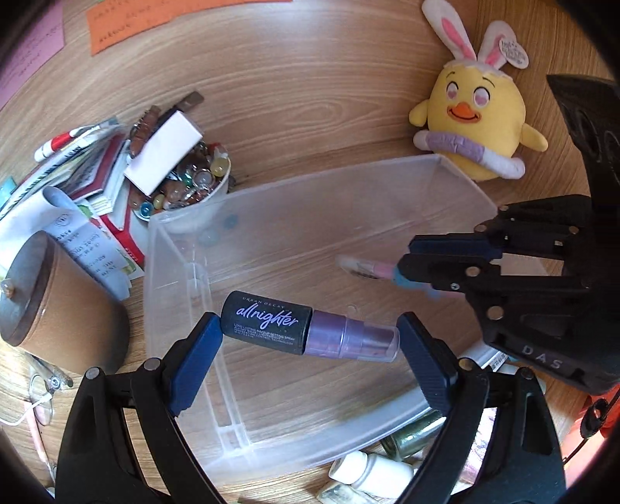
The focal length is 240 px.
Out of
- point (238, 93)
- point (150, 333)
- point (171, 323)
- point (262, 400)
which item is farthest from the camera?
point (238, 93)

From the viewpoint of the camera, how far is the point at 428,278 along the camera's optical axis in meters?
0.117

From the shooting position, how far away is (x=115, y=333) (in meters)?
0.136

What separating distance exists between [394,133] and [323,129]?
0.430 feet

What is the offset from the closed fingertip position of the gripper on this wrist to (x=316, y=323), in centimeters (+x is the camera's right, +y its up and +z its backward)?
(0.3, 0.2, 2.6)

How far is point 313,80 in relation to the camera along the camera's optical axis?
227 mm

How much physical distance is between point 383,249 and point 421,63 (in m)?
0.292

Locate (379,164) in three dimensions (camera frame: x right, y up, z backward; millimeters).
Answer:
(55, 68, -174)

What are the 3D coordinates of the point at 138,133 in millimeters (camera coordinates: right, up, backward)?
(-131, 90, -131)

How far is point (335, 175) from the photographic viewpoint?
0.167m

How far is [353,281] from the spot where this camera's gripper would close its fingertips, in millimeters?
74

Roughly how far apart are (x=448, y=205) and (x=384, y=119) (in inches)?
7.32

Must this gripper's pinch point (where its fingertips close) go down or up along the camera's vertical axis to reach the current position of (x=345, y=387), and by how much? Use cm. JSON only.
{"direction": "down", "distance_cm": 6.0}

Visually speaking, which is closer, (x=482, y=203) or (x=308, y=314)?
(x=308, y=314)

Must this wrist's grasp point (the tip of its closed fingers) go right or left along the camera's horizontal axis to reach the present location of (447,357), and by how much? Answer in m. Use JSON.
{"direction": "right", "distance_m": 0.051}

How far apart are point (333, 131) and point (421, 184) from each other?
14.9cm

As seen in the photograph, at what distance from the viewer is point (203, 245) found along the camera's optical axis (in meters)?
0.173

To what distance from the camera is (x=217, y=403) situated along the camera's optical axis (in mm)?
135

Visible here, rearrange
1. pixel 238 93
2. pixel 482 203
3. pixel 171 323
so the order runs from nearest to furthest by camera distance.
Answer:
1. pixel 171 323
2. pixel 482 203
3. pixel 238 93

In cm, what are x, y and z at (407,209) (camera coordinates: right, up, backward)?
(10.3, 4.4, -23.5)

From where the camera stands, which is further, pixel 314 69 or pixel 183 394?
pixel 314 69

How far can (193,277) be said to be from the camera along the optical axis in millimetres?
177

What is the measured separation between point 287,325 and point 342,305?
8.7 cm

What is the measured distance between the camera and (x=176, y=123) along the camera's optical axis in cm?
14.9

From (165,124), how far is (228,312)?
15.6cm

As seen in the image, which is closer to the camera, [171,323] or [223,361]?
[171,323]

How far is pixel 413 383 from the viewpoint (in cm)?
14.4
